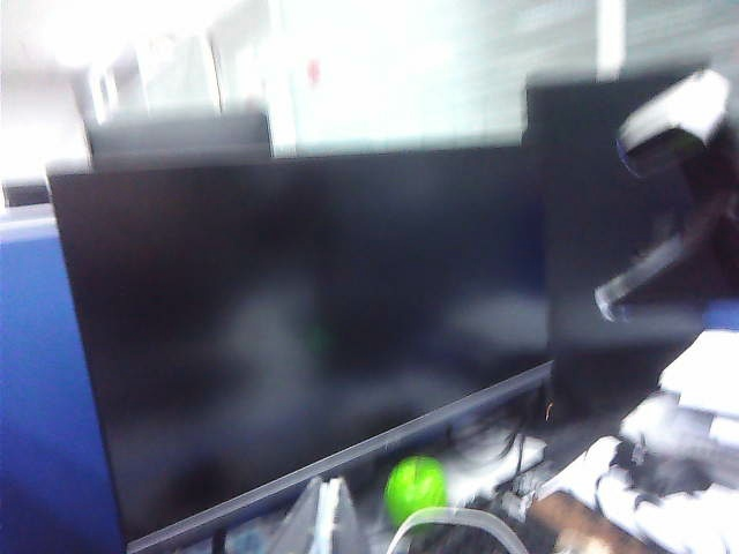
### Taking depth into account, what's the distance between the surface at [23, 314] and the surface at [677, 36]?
That's roughly 130.0 cm.

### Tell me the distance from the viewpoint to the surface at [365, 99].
Approximately 222.6 cm.

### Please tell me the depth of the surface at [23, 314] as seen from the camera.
52.8 cm.

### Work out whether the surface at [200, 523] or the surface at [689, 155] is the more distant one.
Probably the surface at [200, 523].

